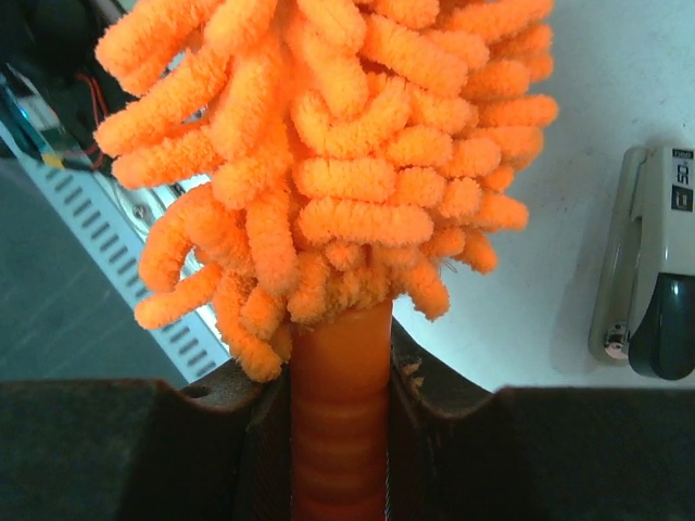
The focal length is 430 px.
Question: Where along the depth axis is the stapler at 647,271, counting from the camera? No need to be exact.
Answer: 27 centimeters

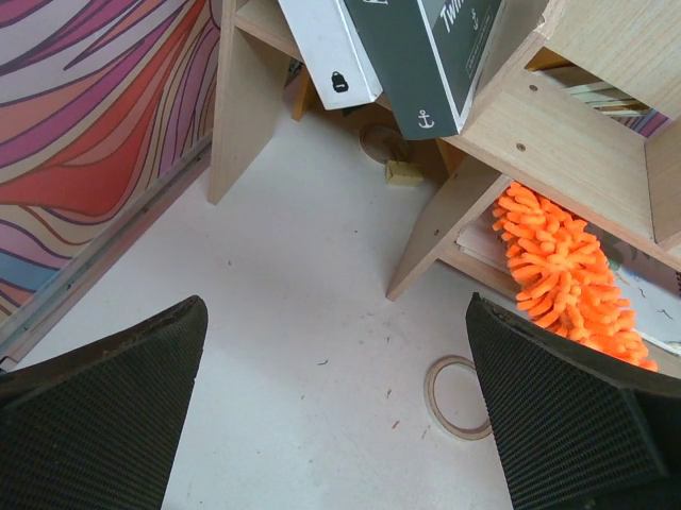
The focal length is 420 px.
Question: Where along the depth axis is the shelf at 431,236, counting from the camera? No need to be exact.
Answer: 46 centimeters

